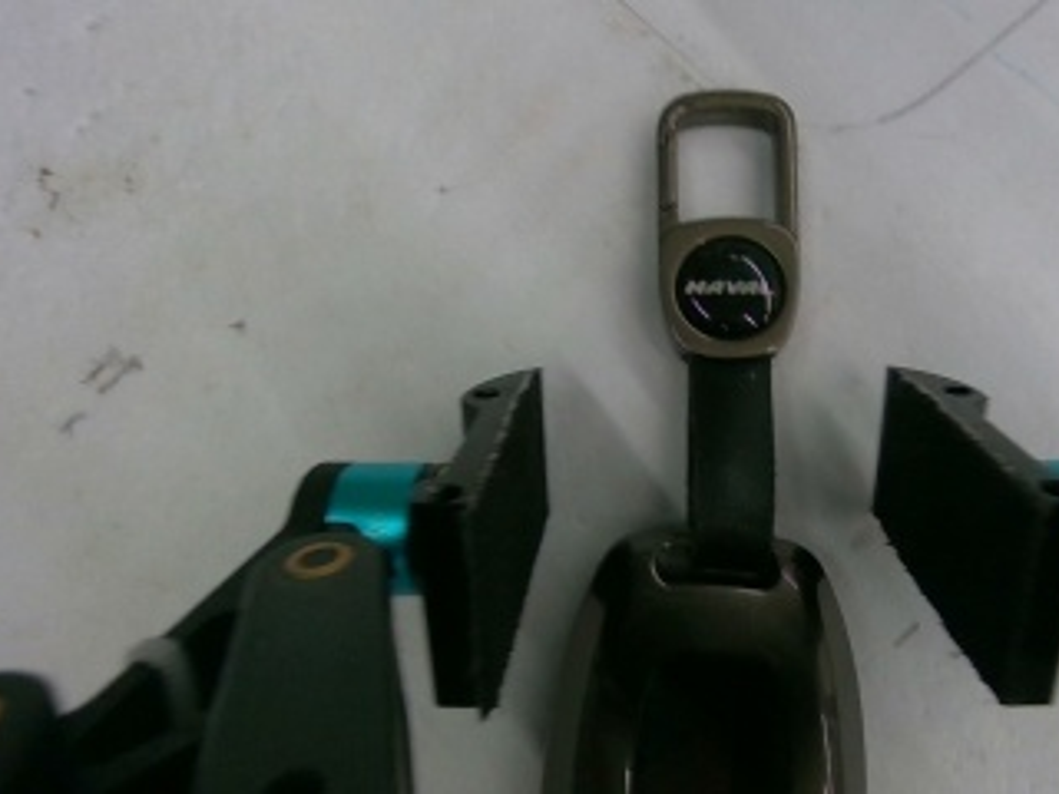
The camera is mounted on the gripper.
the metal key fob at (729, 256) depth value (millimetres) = 100
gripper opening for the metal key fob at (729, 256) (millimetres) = 20
